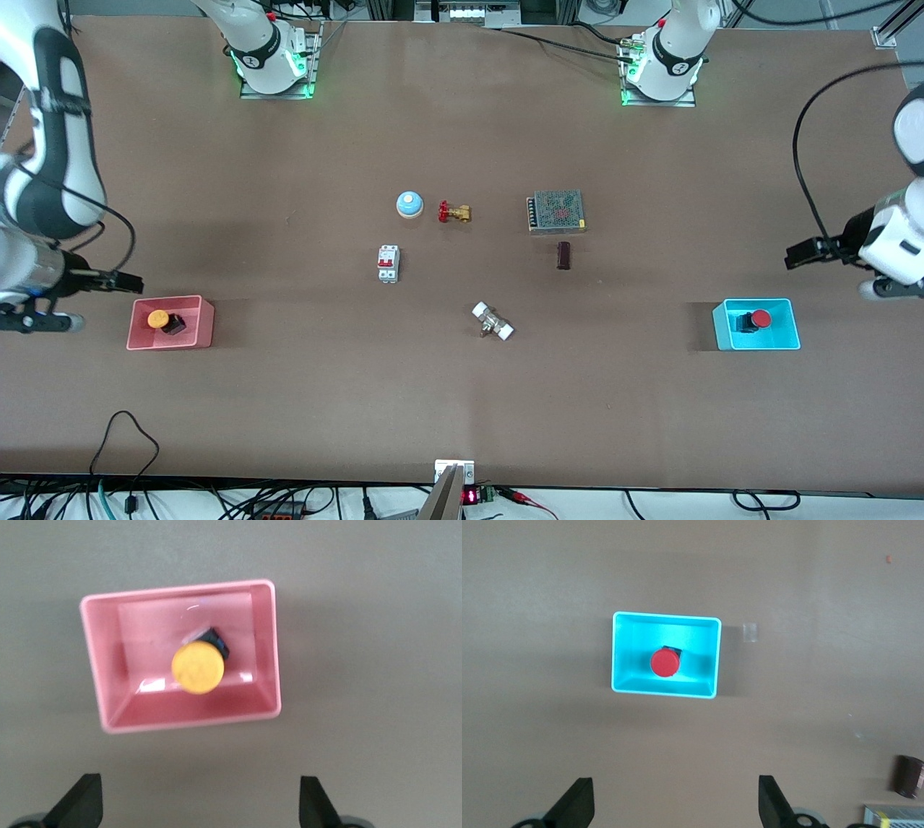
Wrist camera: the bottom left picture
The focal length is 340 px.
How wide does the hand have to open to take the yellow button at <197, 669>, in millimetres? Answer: 38 millimetres.
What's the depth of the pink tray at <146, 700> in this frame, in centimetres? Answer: 32.3 centimetres.
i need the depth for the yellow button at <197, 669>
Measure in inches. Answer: 9.8 inches.
